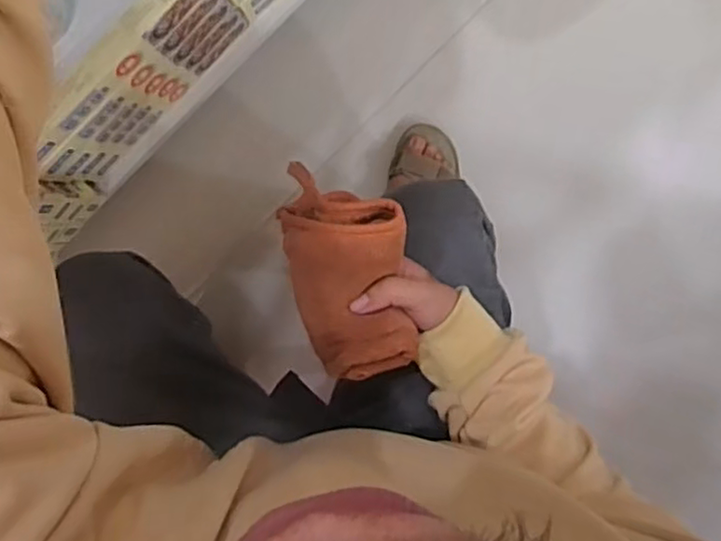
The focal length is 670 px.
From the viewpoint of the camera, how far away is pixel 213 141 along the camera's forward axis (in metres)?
1.088

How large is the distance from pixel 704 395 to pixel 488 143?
52.7 centimetres

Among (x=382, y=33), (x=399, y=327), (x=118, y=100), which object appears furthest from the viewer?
(x=382, y=33)

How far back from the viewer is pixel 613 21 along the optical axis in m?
0.972

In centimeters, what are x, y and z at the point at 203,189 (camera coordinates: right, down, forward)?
(-26.5, -13.6, 112.0)

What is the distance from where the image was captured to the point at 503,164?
1.026 m

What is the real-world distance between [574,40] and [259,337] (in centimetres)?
64.6

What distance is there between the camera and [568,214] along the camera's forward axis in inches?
40.36

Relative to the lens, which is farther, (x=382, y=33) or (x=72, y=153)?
(x=382, y=33)

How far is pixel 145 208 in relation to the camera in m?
1.107

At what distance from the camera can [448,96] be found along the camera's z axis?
102.0 cm

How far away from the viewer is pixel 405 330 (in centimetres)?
49.4

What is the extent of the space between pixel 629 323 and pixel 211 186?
0.712 metres

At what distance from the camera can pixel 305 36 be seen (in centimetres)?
102.0

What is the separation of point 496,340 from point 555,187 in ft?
1.827

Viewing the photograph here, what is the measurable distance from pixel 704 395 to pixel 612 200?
35.0 centimetres

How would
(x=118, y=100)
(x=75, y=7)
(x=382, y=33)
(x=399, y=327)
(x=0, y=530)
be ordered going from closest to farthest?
(x=0, y=530), (x=399, y=327), (x=75, y=7), (x=118, y=100), (x=382, y=33)

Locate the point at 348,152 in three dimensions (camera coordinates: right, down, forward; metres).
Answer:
(-0.019, -0.181, 1.022)

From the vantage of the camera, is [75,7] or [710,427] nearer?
[75,7]

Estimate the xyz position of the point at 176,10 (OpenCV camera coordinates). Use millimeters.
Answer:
(-192, -272, 693)

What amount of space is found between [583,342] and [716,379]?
0.233m

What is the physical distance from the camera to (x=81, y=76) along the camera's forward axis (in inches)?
26.69
